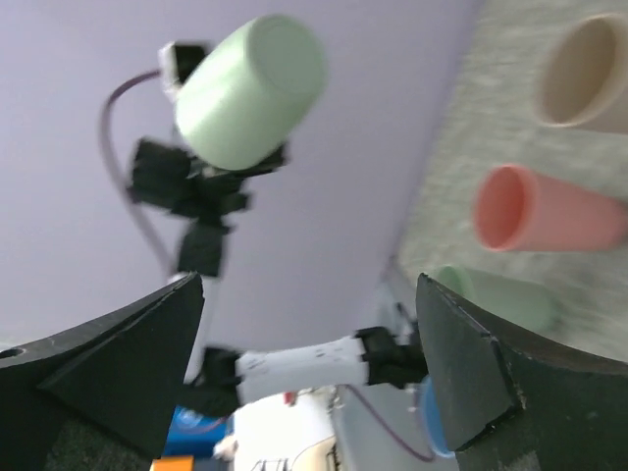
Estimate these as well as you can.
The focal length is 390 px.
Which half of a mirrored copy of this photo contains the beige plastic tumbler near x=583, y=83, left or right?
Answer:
Left.
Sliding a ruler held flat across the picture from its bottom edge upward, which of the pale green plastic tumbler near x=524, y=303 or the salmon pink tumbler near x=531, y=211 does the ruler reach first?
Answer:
The pale green plastic tumbler.
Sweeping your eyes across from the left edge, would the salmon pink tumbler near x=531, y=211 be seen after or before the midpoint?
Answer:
After.
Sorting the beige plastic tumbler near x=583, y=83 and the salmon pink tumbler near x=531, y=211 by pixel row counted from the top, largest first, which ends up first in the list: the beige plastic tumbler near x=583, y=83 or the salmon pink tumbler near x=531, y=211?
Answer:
The salmon pink tumbler.
